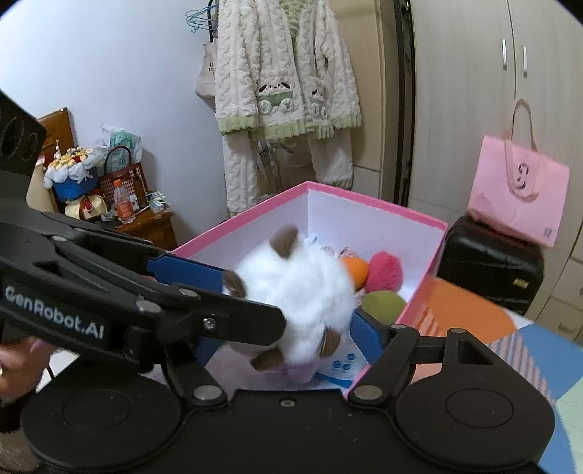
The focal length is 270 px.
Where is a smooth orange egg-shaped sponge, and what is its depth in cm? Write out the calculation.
Location: (357, 267)
Opposite edges: (352, 256), (364, 282)
Apparent size = √((364 - 352)² + (282 - 256)²) = 29 px
Actual size ≈ 3.3 cm
Depth = focal length × actual size / apparent size = 270 × 3.3 / 29 = 30.7 cm
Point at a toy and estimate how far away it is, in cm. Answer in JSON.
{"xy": [385, 270], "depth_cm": 30.5}
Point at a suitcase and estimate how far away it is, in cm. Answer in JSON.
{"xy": [499, 267], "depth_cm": 60.1}
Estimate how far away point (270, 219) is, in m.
0.342
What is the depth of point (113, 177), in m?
0.959
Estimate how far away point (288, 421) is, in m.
0.048
